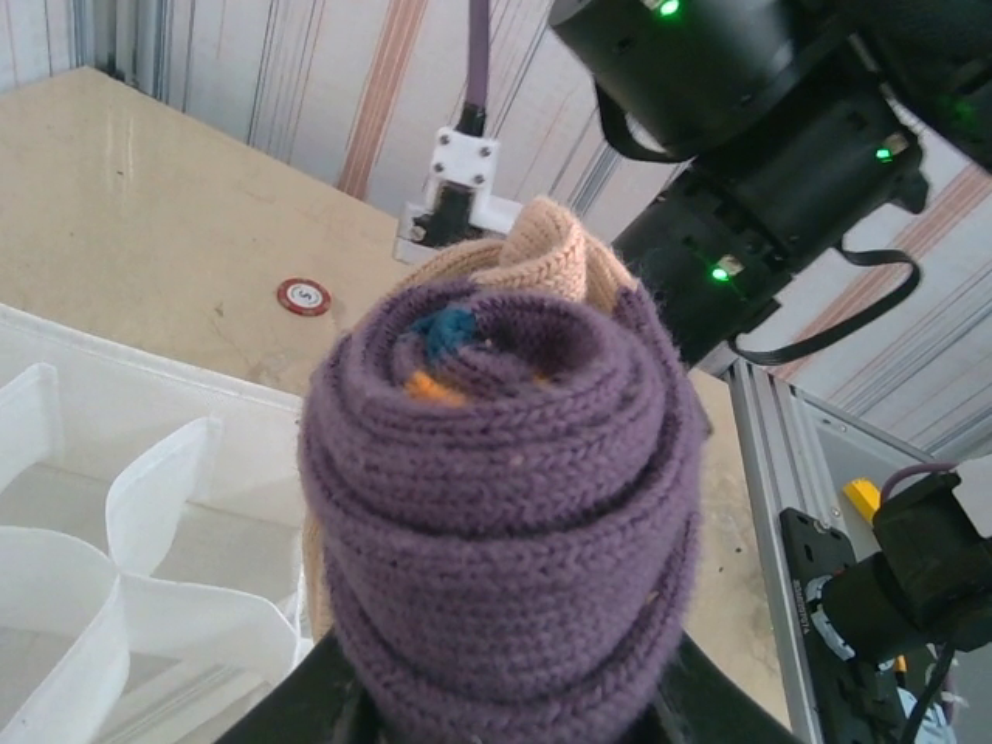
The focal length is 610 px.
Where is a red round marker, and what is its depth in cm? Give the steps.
Location: (304, 296)
Edges: (276, 297), (330, 297)
Span in pixels = 330 − 276 = 54 px
Physical span ≈ 4.1 cm
Distance from the camera = focal length × physical span ÷ span in pixels = 610 × 4.1 ÷ 54 = 46.3 cm
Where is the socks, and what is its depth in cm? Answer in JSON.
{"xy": [504, 510], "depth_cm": 5.2}
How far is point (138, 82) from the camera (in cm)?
61.4
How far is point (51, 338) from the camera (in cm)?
24.1
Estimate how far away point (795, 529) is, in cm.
50.7
